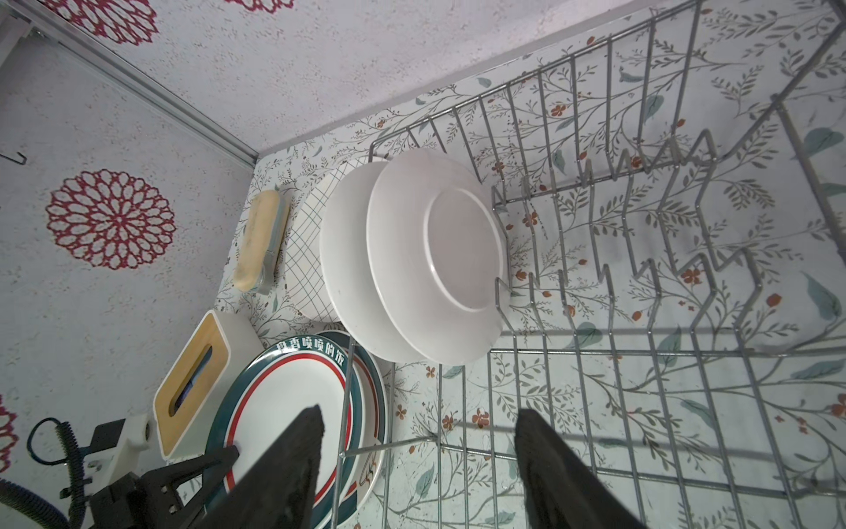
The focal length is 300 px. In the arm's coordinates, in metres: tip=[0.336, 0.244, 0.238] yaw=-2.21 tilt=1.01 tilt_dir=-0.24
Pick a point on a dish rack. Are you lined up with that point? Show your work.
Dish rack: pixel (659, 158)
Going straight down, the gripper lands at: (546, 408)
Gap right in the picture ≈ 0.139 m
Gap up in the picture ≈ 0.202 m
Picture right, in the arm's axes = (cos(yaw), sin(yaw)) = (cos(-2.21), sin(-2.21)) = (-0.597, -0.803)
Picture up, in the arm's axes = (-sin(yaw), cos(yaw)) = (0.803, -0.597)
Move = gap right × picture right + gap up × picture up = 0.139 × (-0.597, -0.803) + 0.202 × (0.803, -0.597) = (0.079, -0.232) m
New position = tip + move = (0.336, 0.244) + (0.079, -0.232) = (0.415, 0.012) m
Length of the move = √(0.079² + (-0.232)²) = 0.245 m
Lined up (within 0.02 m)? 0.245 ≥ 0.02, so no
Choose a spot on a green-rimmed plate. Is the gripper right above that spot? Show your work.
Green-rimmed plate: pixel (295, 377)
Going straight down, the gripper lands at: (546, 408)
Gap right in the picture ≈ -0.294 m
Gap up in the picture ≈ 0.035 m
Picture right, in the arm's axes = (cos(yaw), sin(yaw)) = (cos(-2.21), sin(-2.21)) = (-0.597, -0.803)
Picture up, in the arm's axes = (-sin(yaw), cos(yaw)) = (0.803, -0.597)
Move = gap right × picture right + gap up × picture up = -0.294 × (-0.597, -0.803) + 0.035 × (0.803, -0.597) = (0.204, 0.215) m
New position = tip + move = (0.336, 0.244) + (0.204, 0.215) = (0.540, 0.459) m
Length of the move = √(0.204² + 0.215²) = 0.296 m
Lined up (within 0.02 m)? 0.296 ≥ 0.02, so no
